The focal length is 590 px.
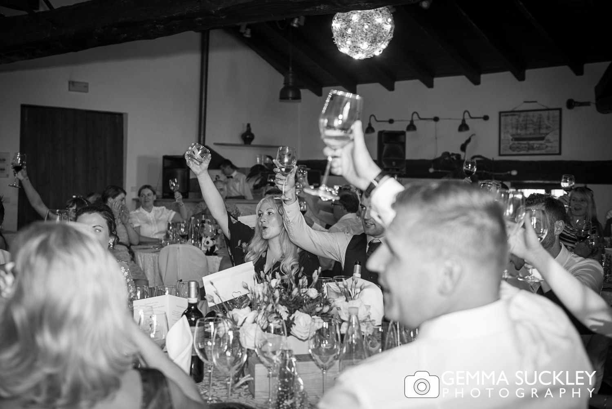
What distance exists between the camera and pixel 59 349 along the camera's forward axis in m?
1.07

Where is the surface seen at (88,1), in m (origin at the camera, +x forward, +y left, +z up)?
(6.27, 2.31, 2.15)

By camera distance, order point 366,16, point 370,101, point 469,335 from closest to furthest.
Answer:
1. point 469,335
2. point 366,16
3. point 370,101

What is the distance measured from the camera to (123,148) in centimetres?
1020

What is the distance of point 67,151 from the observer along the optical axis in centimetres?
968

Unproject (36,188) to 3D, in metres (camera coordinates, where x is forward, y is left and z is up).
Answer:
(9.22, 4.22, 0.25)

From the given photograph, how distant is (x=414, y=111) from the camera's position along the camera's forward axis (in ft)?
37.2

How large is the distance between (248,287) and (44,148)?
8460 mm

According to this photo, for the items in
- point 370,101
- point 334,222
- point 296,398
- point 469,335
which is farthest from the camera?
point 370,101

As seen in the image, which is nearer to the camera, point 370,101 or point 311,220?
point 311,220

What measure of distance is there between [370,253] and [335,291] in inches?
37.9

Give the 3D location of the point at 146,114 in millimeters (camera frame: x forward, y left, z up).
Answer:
(10367, 2799, 1577)

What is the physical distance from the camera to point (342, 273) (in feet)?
12.3

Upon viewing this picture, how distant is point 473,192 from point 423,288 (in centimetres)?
21

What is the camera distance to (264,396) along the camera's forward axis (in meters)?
1.72

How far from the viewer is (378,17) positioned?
587 centimetres

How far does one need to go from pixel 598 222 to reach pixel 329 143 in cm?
572

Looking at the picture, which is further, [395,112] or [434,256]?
[395,112]

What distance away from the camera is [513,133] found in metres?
10.3

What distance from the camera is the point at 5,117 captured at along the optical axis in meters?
8.76

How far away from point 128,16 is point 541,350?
5.63 meters

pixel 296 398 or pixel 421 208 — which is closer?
pixel 421 208

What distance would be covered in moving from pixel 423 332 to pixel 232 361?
0.72 meters
